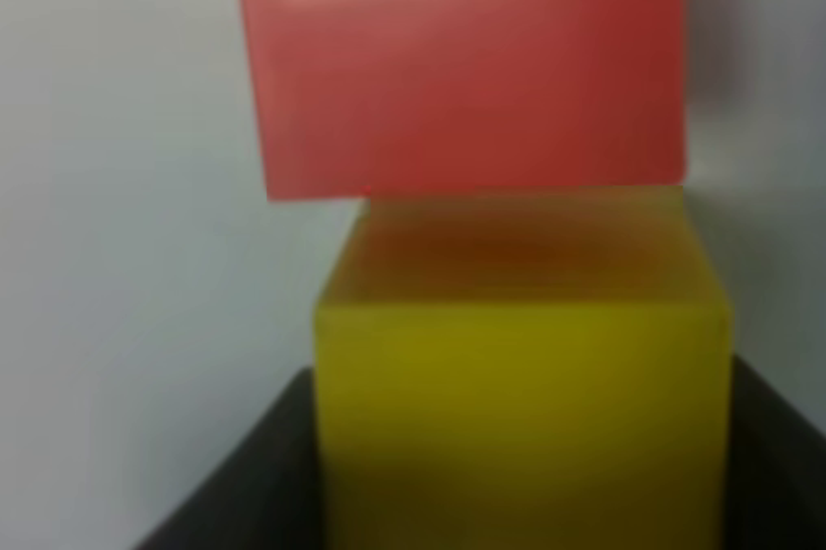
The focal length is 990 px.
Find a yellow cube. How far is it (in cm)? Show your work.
Pixel: (524, 353)
Endpoints: (317, 369), (729, 369)
Size in the image = 729 − 317 = 412 px
Physical size ≈ 3.9 cm
Depth = focal length × physical size ÷ size in the image = 990 × 3.9 ÷ 412 = 9.4 cm
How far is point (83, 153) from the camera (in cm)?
14.4
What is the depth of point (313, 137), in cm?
9.1
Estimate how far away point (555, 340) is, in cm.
9.4
